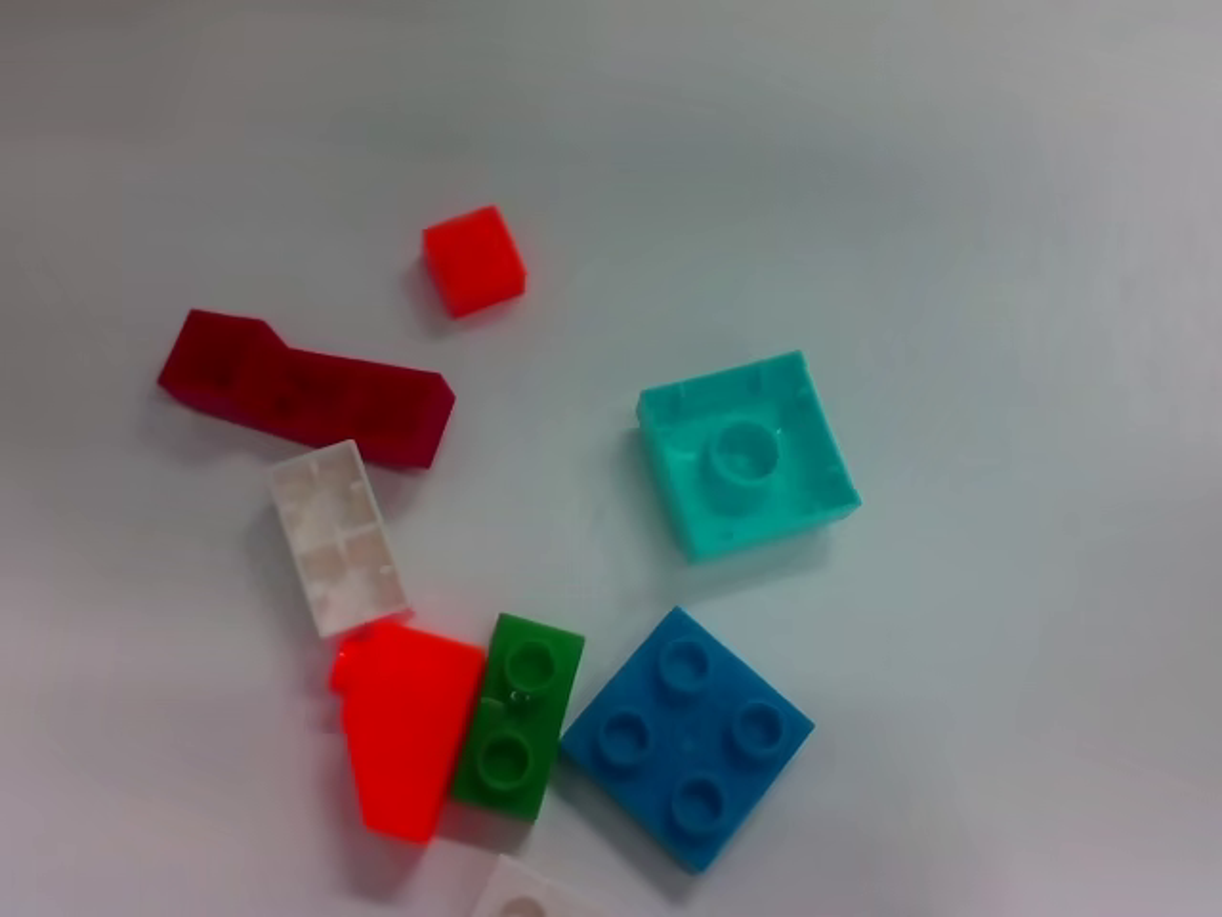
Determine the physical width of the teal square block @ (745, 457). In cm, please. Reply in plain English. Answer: To grasp the teal square block @ (745, 457), the gripper must open about 3.3 cm.
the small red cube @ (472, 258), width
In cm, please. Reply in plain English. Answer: Edge to edge, the small red cube @ (472, 258) spans 1.6 cm.
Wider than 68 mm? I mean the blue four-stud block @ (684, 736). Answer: No
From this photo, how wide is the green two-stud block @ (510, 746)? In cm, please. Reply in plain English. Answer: The breadth of the green two-stud block @ (510, 746) is about 1.4 cm.
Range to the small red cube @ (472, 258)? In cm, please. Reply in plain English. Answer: The small red cube @ (472, 258) appears at a camera distance of 22.0 cm.
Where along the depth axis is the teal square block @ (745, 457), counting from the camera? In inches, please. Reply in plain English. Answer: Measured from the camera, the teal square block @ (745, 457) is 8.4 in away.
